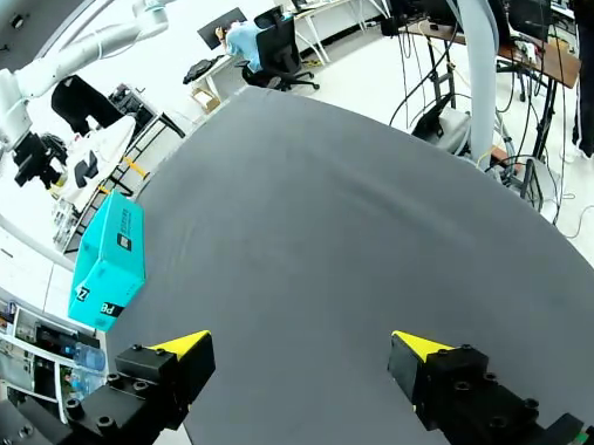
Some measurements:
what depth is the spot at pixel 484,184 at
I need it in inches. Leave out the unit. 11.7
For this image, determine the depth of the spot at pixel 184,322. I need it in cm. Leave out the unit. 42.9
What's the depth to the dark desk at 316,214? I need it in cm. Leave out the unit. 41.7
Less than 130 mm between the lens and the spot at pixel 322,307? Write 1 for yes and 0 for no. 0
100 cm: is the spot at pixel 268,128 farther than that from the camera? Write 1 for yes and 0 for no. 0
